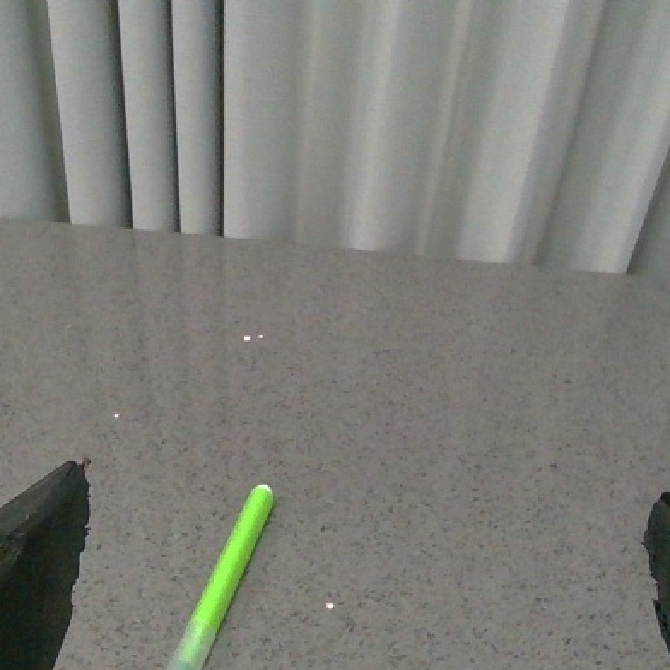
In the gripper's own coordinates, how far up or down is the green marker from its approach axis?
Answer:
Down by 214 mm
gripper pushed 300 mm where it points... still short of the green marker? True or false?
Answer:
False
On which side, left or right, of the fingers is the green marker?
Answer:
Left
